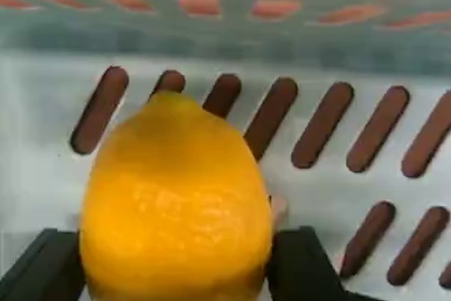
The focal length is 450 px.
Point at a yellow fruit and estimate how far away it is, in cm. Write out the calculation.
Location: (175, 213)
Opposite edges: (83, 208), (269, 251)
Apparent size = sqrt((269 - 83)^2 + (251 - 208)^2) = 191 px
Real size: about 5.1 cm
Depth = focal length * real size / apparent size = 450 * 5.1 / 191 = 12.0 cm
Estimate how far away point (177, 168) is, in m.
0.117
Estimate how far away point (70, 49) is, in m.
0.172
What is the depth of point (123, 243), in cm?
11.1
